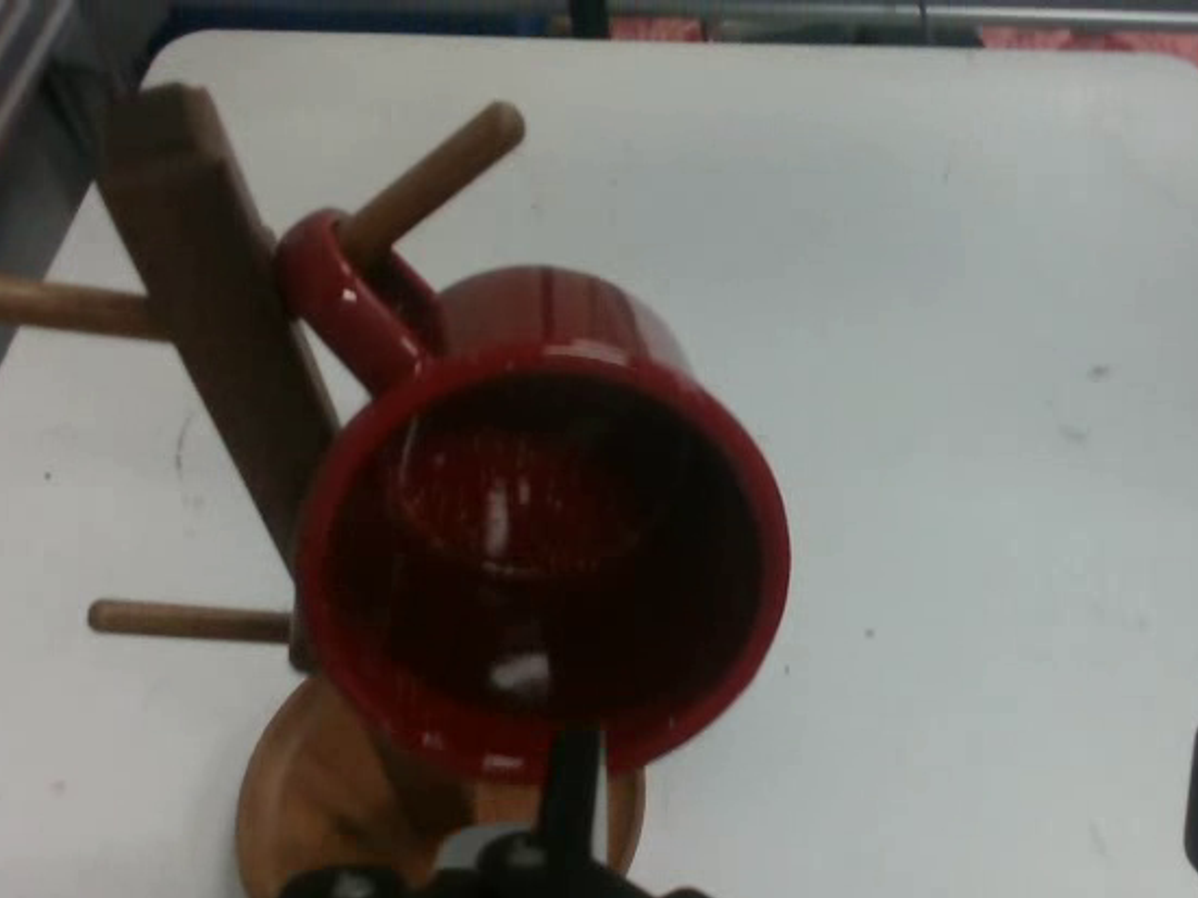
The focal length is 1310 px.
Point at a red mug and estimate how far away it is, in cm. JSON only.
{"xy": [546, 542], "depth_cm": 35.3}
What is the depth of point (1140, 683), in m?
0.516
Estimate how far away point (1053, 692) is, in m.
0.515
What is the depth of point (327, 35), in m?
0.780
